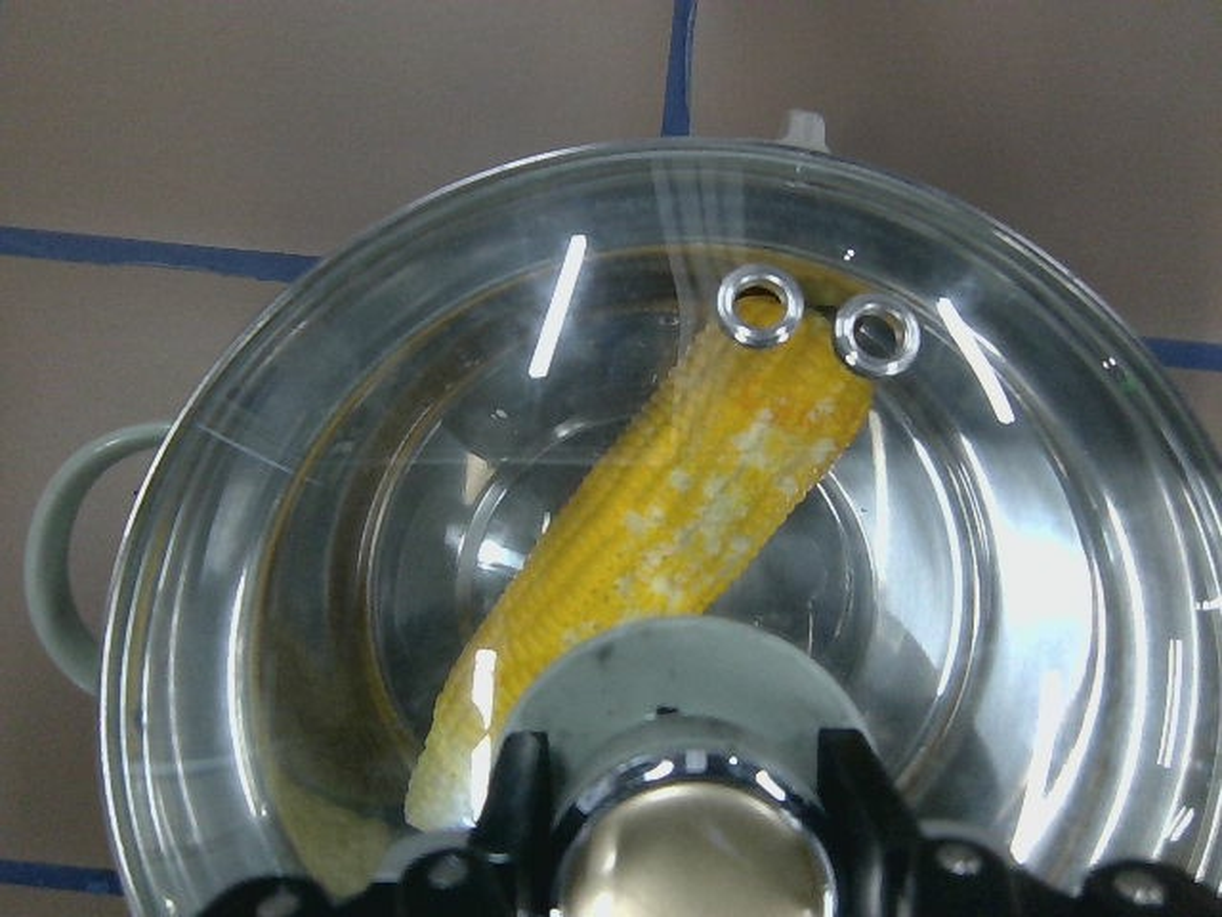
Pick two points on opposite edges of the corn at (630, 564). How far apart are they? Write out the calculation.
Actual size ≈ 17.2 cm
Edges: (420, 824), (827, 322)
Size in the image = √((827 − 420)² + (824 − 322)²) = 646 px
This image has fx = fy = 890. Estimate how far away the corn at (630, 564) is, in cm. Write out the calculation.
Distance = focal length × actual size ÷ size in the image = 890 × 17.2 ÷ 646 = 23.7 cm
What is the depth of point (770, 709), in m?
0.15
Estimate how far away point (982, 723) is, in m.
0.25
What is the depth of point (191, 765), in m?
0.20
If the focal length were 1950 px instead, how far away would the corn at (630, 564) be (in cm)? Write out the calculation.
Distance = focal length × actual size ÷ size in the image = 1950 × 17.2 ÷ 646 = 51.9 cm
